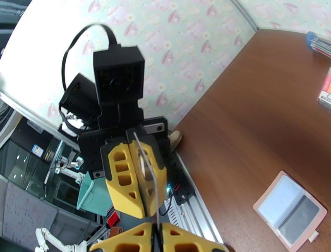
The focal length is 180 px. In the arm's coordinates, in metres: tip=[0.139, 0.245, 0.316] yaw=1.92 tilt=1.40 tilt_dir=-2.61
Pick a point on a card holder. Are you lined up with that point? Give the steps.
Card holder: at (289, 207)
Where the gripper would land if it went straight down: (165, 224)
Offset right in the picture ≈ 0.052 m
Offset up in the picture ≈ 0.059 m
Picture right, in the arm's axes = (cos(yaw), sin(yaw)) = (cos(1.92), sin(1.92)) = (-0.342, 0.940)
Picture up, in the arm's axes = (-sin(yaw), cos(yaw)) = (-0.940, -0.342)
Move = offset right × picture right + offset up × picture up = 0.052 × (-0.342, 0.940) + 0.059 × (-0.940, -0.342) = (-0.073, 0.029) m
Target = tip + move = (0.139, 0.245) + (-0.073, 0.029) = (0.066, 0.274) m
Length of the move = √((-0.073)² + 0.029²) = 0.079 m
Lined up (within 0.02 m)? 0.079 ≥ 0.02, so no
